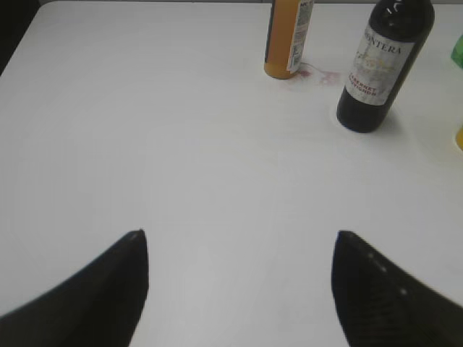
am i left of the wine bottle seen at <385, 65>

yes

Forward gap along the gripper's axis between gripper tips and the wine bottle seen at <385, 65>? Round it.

The wine bottle seen at <385, 65>: 11 in.

